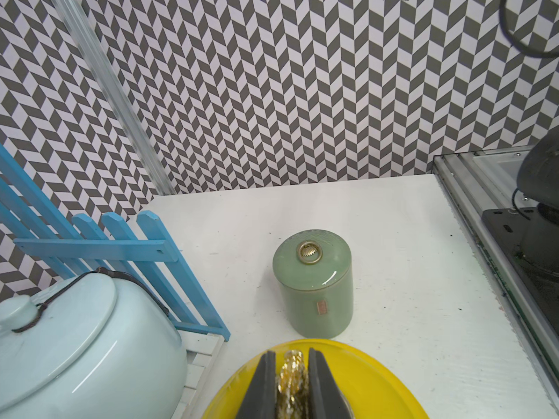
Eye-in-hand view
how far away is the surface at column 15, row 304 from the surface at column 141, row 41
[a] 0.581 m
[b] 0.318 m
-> a
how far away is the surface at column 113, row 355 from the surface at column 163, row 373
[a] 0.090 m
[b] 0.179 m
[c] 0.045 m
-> c
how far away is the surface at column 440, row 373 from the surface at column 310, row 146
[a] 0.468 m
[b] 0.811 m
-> a
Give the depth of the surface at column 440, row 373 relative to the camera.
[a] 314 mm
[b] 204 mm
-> b
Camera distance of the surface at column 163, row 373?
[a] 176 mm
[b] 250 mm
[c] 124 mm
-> a
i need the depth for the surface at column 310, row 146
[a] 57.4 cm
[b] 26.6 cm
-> a
